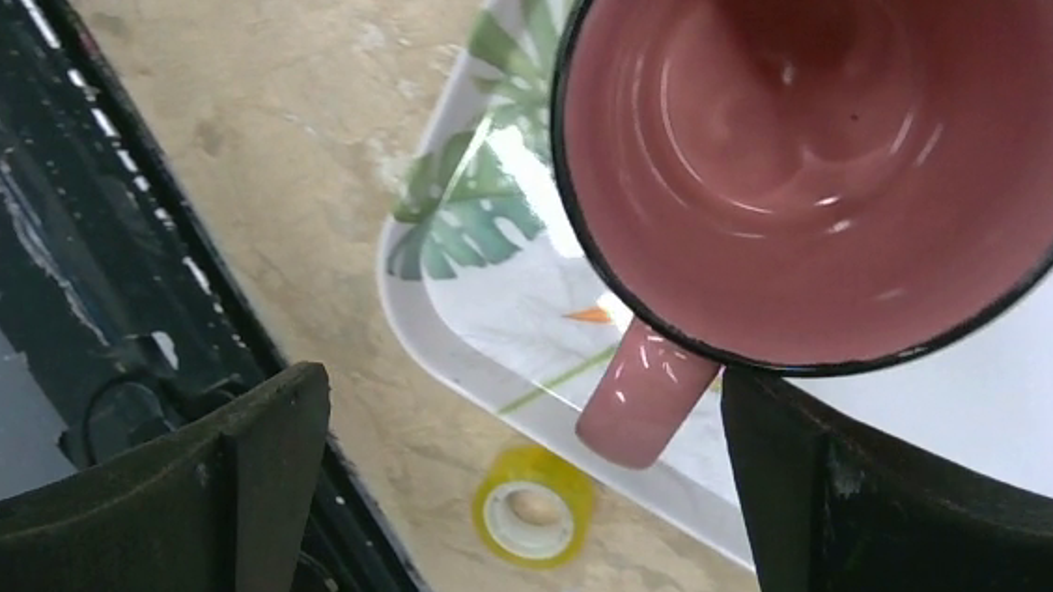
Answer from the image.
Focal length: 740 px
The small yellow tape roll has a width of 1.8 inches.
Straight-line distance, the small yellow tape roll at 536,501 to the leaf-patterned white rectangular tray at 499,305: 3.4 inches.
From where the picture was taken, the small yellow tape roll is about 11.8 inches away.
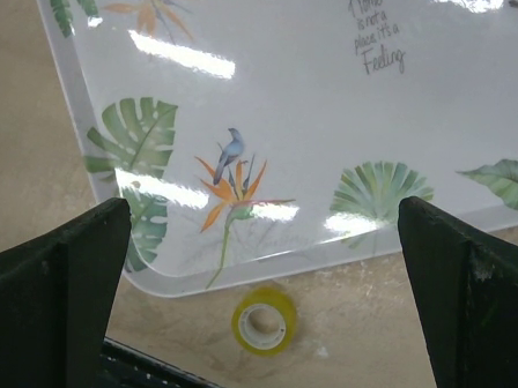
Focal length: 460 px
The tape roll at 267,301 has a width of 1.8 inches.
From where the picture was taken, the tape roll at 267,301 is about 13.2 inches away.
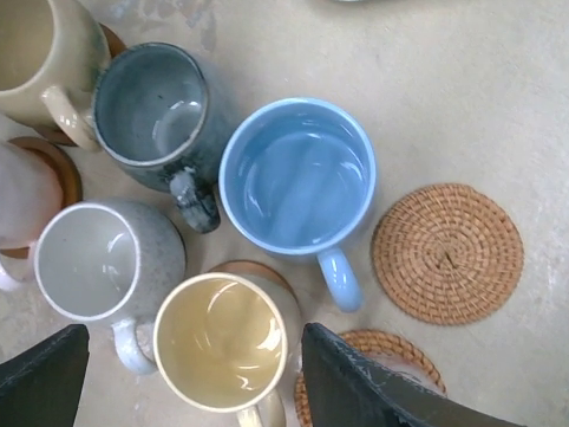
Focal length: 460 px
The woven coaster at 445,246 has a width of 4.0 inches.
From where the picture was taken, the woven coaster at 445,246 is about 12.7 inches away.
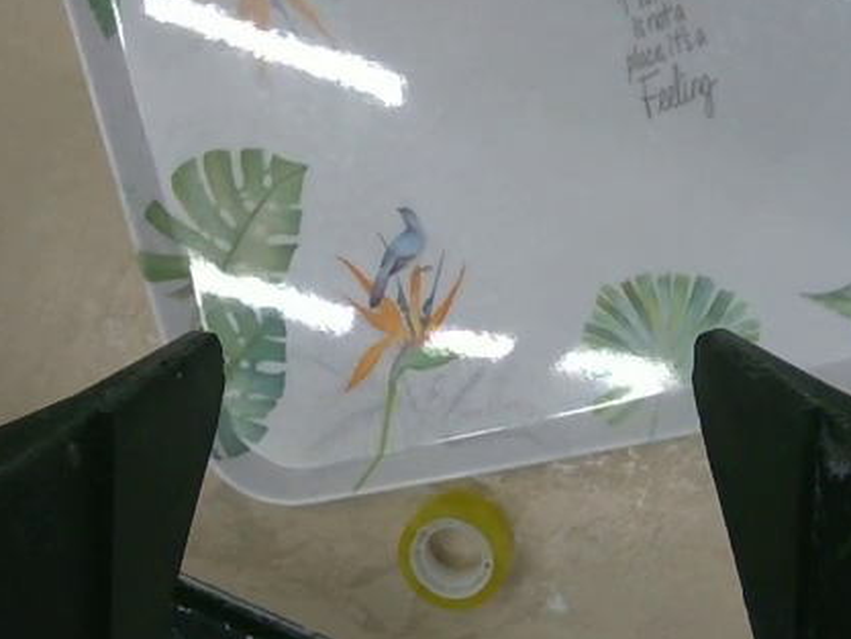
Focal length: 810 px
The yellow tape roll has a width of 2.0 inches.
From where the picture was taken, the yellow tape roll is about 13.3 inches away.
